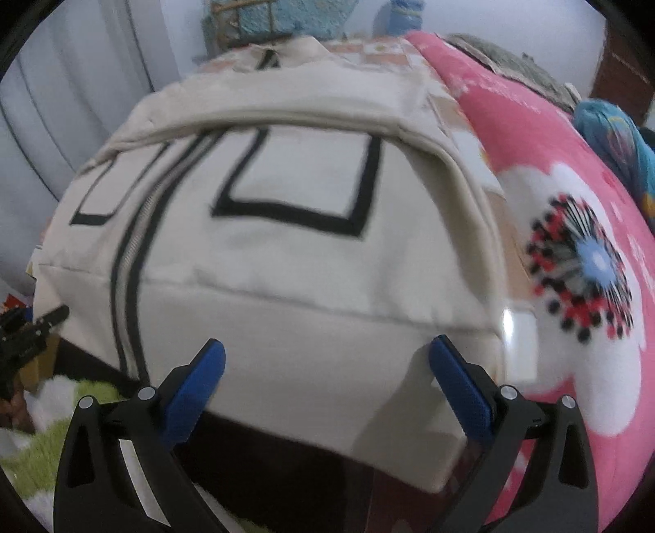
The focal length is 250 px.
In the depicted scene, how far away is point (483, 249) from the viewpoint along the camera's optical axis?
0.11m

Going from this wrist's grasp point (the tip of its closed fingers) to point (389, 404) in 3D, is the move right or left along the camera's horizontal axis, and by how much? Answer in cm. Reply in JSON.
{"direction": "right", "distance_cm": 3.0}

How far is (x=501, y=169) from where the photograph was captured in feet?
0.61

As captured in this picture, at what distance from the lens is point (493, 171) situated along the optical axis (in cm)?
18.2

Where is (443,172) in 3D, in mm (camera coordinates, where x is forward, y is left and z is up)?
(167, -91, 75)

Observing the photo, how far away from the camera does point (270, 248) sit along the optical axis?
15.1cm

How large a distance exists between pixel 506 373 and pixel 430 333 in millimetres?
51

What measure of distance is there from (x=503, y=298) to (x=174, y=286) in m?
0.19

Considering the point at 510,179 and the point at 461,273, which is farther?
the point at 510,179

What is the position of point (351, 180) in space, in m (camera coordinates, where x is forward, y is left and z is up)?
(0.179, -0.021, 0.067)

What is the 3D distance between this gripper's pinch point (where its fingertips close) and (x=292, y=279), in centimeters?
3.9

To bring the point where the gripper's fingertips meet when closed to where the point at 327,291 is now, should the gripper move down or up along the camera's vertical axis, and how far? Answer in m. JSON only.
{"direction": "up", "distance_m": 0.025}

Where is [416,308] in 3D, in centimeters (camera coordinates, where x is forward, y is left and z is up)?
(12.2, -4.7, -1.9)

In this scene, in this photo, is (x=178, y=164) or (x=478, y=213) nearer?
(x=478, y=213)

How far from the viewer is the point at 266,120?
0.22 metres

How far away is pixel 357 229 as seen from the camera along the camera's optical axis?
0.516 feet

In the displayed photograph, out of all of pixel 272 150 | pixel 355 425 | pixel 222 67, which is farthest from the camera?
pixel 222 67

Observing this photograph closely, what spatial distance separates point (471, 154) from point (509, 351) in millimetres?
171

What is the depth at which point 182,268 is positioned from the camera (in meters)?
0.14

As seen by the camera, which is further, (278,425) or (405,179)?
(405,179)

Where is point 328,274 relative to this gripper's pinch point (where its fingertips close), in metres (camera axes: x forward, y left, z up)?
(0.012, -0.001, 0.034)

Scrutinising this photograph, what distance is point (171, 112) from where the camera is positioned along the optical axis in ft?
0.81

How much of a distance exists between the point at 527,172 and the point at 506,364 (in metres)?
0.18

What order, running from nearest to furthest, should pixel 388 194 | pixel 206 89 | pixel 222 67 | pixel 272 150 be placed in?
pixel 388 194 < pixel 272 150 < pixel 206 89 < pixel 222 67

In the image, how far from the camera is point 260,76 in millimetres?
275

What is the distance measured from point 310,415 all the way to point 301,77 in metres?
0.36

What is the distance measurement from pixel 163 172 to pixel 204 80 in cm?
29.3
